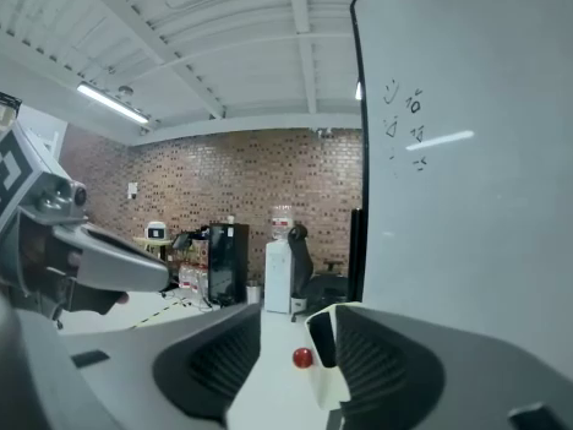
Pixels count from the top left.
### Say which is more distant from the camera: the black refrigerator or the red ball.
black refrigerator

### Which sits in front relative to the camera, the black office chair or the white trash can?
black office chair

